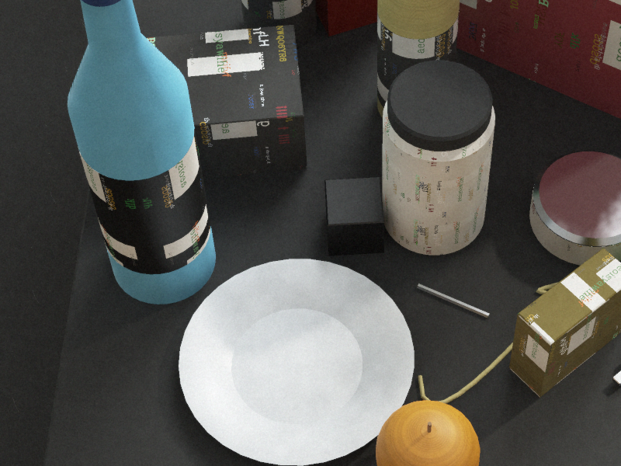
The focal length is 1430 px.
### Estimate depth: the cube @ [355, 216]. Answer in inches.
40.0

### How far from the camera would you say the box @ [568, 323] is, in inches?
36.2

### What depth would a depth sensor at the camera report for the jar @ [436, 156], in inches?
37.1

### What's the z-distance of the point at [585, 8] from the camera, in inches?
40.8

